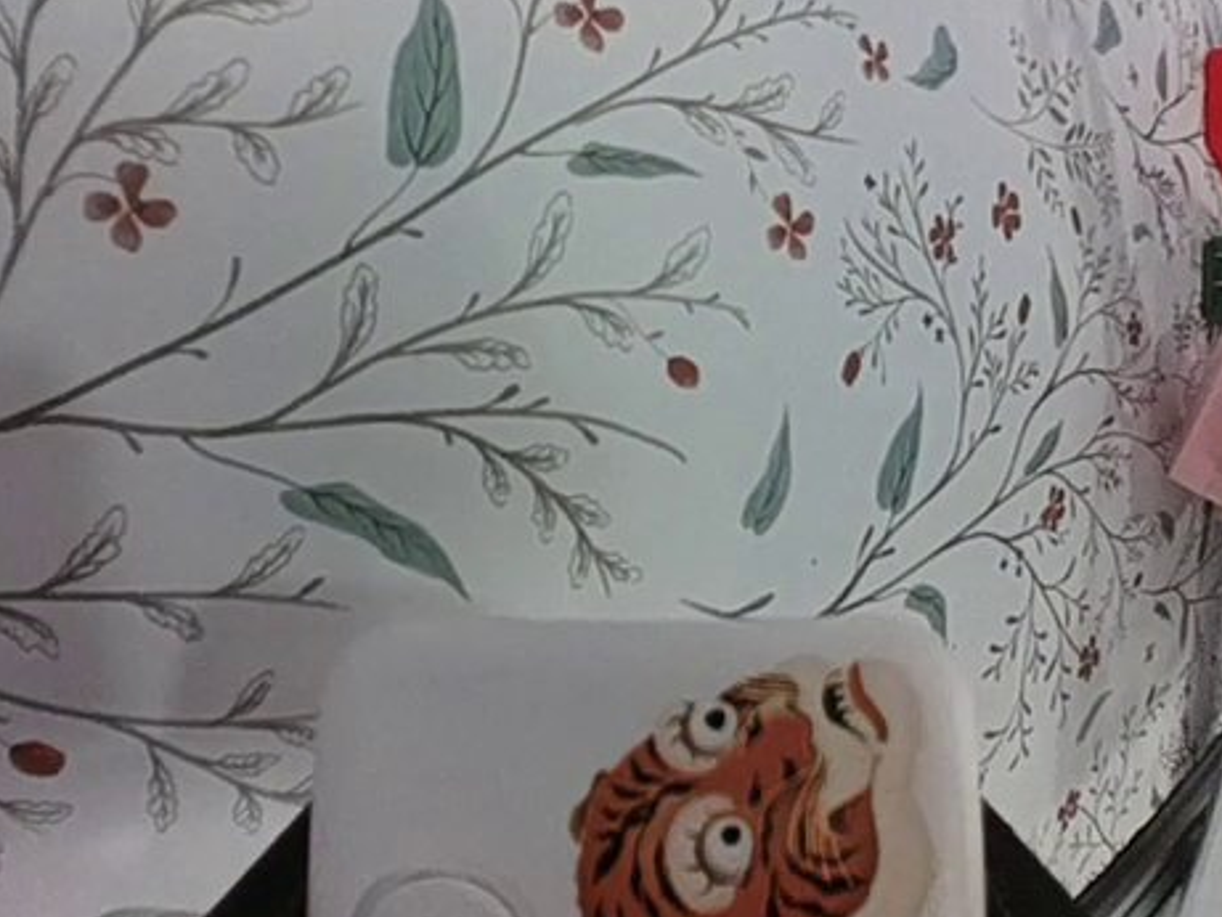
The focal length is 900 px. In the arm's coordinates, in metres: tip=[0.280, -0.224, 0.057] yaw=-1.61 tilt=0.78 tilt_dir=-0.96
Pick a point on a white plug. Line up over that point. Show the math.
White plug: pixel (640, 807)
Spot straight below the gripper: (426, 675)
Gap right in the image ≈ -0.019 m (measured parallel to the ground, though from here the point appears right of the landing spot)
Gap up in the image ≈ 0.018 m (measured parallel to the ground, though from here the point appears below the landing spot)
Image right, in the arm's axes = (cos(yaw), sin(yaw)) = (cos(-1.61), sin(-1.61)) = (-0.039, -0.999)
Image up, in the arm's axes = (-sin(yaw), cos(yaw)) = (0.999, -0.039)
Move = gap right × image right + gap up × image up = -0.019 × (-0.039, -0.999) + 0.018 × (0.999, -0.039) = (0.019, 0.018) m
Goal = tip + move = (0.280, -0.224) + (0.019, 0.018) = (0.299, -0.206) m
Distance to move = √(0.019² + 0.018²) = 0.026 m
Already lined up (within 0.02 m)? 0.026 ≥ 0.02, so no
